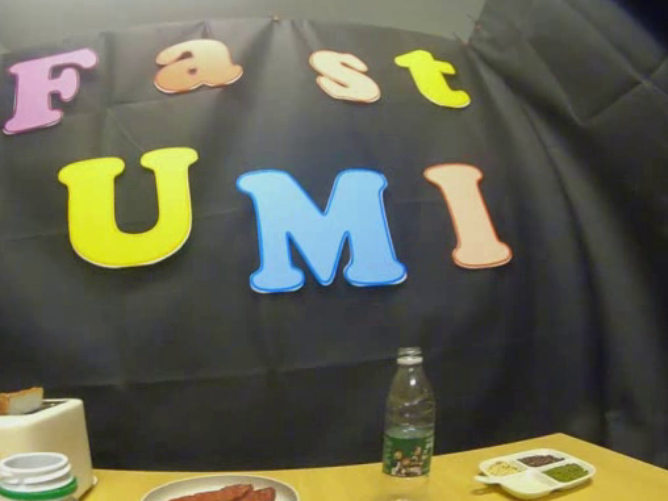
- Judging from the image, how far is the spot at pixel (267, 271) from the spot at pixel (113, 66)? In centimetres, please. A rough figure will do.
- 70 centimetres.
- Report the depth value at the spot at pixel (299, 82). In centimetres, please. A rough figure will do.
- 97 centimetres.
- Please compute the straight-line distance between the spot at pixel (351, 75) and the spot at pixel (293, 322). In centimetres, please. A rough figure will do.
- 70 centimetres.
